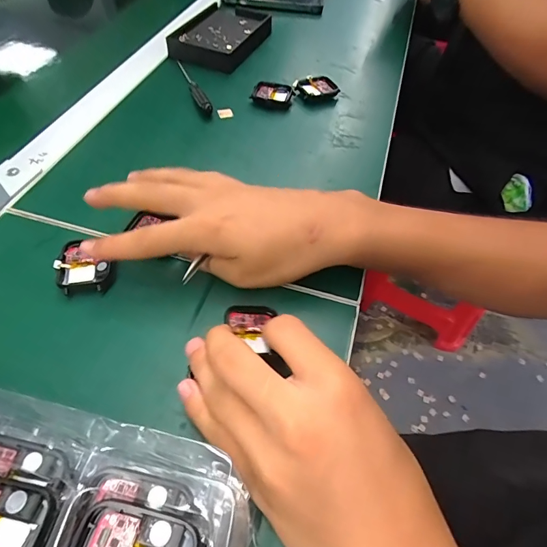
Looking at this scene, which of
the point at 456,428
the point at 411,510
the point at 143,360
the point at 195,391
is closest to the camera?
the point at 411,510

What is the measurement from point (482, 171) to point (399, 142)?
138mm

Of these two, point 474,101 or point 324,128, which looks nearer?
point 324,128

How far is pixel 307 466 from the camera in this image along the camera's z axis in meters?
0.160

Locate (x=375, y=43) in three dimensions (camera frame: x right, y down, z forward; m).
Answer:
(0.147, -0.331, 0.535)

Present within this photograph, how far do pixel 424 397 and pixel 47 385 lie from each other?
3.169 ft

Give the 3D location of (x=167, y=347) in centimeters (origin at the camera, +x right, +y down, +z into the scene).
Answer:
(-7.1, 5.0, 25.4)

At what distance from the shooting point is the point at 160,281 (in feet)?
0.904

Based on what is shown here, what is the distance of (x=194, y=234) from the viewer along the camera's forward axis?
23.8 centimetres

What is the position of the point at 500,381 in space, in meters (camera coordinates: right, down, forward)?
(0.632, 0.300, 1.044)

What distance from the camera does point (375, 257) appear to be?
263 mm

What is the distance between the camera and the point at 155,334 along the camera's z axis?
0.847 ft

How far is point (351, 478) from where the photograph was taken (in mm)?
157

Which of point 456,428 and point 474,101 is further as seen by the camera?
point 456,428

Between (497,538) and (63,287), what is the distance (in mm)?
398

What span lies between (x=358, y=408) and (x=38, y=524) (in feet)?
0.431

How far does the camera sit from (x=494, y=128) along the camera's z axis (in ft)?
1.893

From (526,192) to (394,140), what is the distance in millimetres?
214

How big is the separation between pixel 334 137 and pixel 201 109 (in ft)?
0.479

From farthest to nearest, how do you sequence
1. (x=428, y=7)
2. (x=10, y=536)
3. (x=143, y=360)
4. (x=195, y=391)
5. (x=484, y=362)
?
(x=484, y=362)
(x=428, y=7)
(x=143, y=360)
(x=195, y=391)
(x=10, y=536)

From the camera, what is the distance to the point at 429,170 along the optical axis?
617mm

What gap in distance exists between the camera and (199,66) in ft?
1.523

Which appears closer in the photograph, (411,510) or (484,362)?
(411,510)
